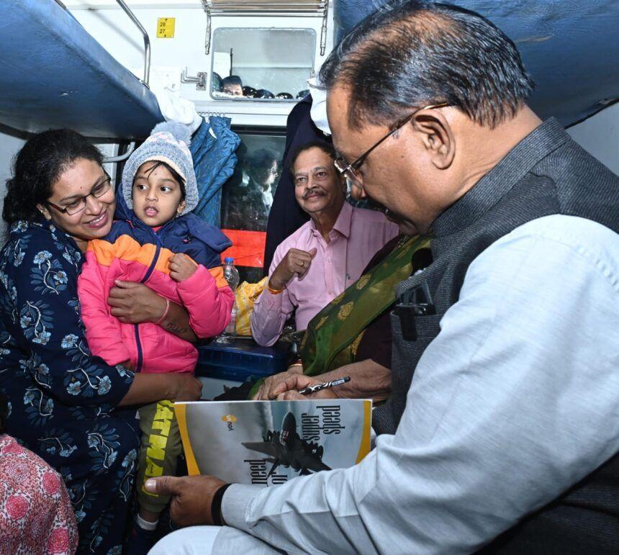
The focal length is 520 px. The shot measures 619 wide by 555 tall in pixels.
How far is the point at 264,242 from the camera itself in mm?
3186

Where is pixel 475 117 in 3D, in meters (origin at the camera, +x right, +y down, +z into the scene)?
(0.27, -0.26, 0.85)

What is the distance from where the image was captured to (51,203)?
1887 millimetres

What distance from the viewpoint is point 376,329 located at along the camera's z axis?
163 centimetres

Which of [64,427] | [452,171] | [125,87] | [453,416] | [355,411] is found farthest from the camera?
[125,87]

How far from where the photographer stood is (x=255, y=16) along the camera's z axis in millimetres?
3164

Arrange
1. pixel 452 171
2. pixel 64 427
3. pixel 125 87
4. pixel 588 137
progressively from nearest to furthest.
1. pixel 452 171
2. pixel 64 427
3. pixel 125 87
4. pixel 588 137

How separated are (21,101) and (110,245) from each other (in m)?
0.72

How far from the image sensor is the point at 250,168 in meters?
3.16

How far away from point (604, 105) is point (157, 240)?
2.31 meters

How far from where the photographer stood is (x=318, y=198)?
7.95 feet

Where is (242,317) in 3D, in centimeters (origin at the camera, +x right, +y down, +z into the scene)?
(-36, 22, 278)

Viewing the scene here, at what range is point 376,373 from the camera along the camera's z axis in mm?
1590

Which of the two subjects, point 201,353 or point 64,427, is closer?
point 64,427

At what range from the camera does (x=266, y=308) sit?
2432mm

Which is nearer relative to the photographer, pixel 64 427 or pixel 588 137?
pixel 64 427

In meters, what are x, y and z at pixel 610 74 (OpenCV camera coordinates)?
(1.20, -0.81, 2.06)

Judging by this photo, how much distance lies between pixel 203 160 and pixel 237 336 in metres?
1.06

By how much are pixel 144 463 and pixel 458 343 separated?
1.71 m

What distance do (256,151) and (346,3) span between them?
1.68 metres

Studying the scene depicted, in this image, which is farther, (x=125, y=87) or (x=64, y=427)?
(x=125, y=87)

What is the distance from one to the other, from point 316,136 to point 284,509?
2015 mm

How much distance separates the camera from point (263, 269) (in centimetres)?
317
